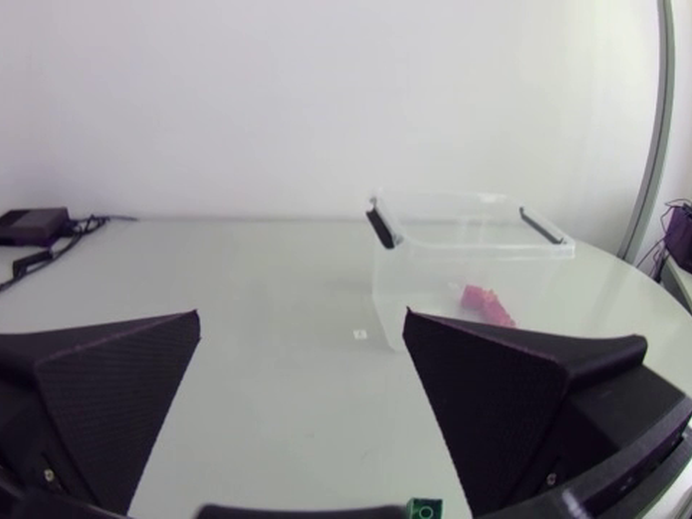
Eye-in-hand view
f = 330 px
What's the z-distance of the surface at 130,216 from the camera?
A) 998 millimeters
B) 1454 millimeters
C) 685 millimeters
C
Which of the pink brick at pixel 485,300 and the container at pixel 466,248 is at the front, depth-wise?
A) the pink brick
B) the container
B
Depth estimate for the surface at 195,228, please.
A) 1388 millimeters
B) 336 millimeters
C) 683 millimeters
C
Distance of the surface at 475,103 from the lens?
A) 385 millimeters
B) 701 millimeters
B
